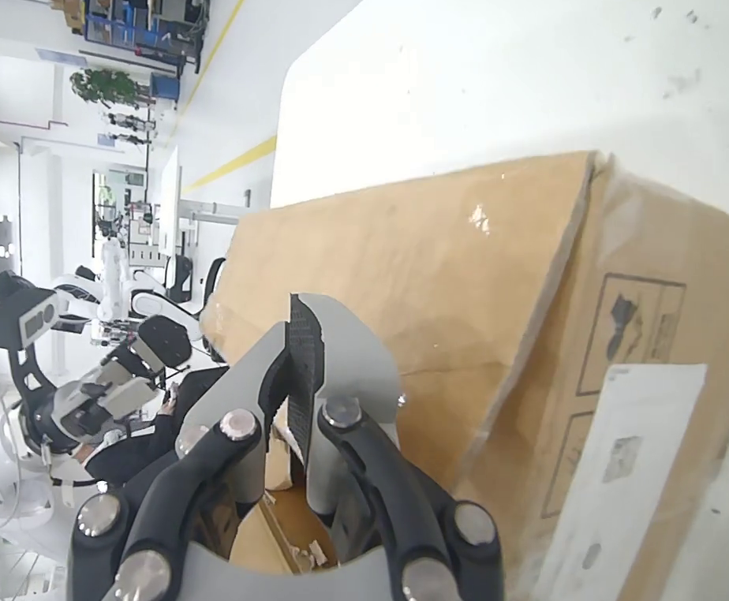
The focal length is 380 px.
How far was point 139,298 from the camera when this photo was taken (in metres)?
1.873

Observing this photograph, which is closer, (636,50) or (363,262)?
(363,262)

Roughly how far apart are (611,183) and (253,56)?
10.581ft

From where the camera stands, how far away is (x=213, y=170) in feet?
11.674

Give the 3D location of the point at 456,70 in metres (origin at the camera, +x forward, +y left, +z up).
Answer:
(0.352, -0.078, 0.200)

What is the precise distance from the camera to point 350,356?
0.315 feet

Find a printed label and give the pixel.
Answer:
[615, 490]

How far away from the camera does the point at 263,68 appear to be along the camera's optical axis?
252.0 cm

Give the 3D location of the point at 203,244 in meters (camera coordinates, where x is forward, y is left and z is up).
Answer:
(3.707, 1.650, 0.583)

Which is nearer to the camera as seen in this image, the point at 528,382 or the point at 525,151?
the point at 528,382

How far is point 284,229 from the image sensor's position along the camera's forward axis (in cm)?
24.5

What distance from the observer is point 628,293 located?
11.1cm

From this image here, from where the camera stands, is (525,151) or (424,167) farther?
(424,167)

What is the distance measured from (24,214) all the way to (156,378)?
24.767 ft

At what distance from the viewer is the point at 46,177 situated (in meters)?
5.523

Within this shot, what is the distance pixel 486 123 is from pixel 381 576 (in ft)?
1.105

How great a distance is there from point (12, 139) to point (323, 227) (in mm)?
8006

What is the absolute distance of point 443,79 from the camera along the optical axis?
1.200ft
